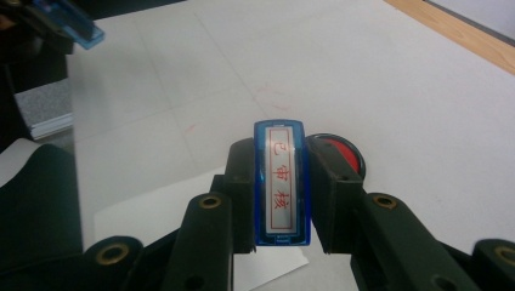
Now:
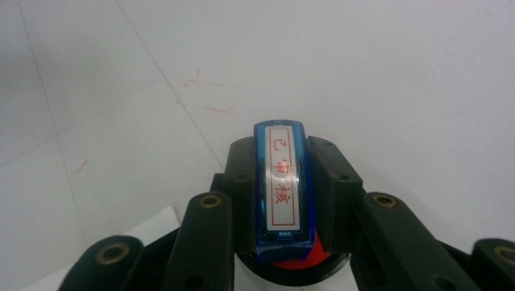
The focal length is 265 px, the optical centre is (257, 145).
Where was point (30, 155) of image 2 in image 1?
[154, 117]
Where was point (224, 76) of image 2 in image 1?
[284, 89]
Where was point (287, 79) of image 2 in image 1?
[324, 96]
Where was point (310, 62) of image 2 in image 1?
[339, 88]
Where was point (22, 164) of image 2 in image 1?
[149, 121]
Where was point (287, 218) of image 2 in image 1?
moved
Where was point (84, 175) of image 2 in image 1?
[192, 133]
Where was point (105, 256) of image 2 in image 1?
on the gripper
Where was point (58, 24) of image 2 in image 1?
[166, 39]
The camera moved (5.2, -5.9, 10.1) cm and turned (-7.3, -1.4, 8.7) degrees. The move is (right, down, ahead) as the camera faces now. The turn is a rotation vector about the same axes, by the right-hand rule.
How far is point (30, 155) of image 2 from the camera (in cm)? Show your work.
Match in image 1: (154, 117)
Lens distortion: small
With the camera's turn undone = (154, 117) rotated by (7.3, 1.4, -8.7) degrees = (154, 99)
Parallax in x = 154 - 30 = 124 px
Pixels from centre = 154 - 257 = -103 px
Depth = (focal length · move right - pixels from centre · move ahead) / parallax = (265 · 5.2 - (-103) · 10.1) / 124 = (1378 - (-1040.3)) / 124 = 2418.3 / 124 = 19.5 cm
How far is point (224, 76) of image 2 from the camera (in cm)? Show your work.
Match in image 1: (284, 89)
Lens distortion: small
With the camera's turn undone = (284, 89) rotated by (7.3, 1.4, -8.7) degrees = (280, 48)
Parallax in x = 280 - 224 = 56 px
Pixels from centre = 280 - 257 = 23 px
Depth = (focal length · move right - pixels from centre · move ahead) / parallax = (265 · 5.2 - 23 · 10.1) / 56 = (1378 - 232.3) / 56 = 1145.7 / 56 = 20.5 cm
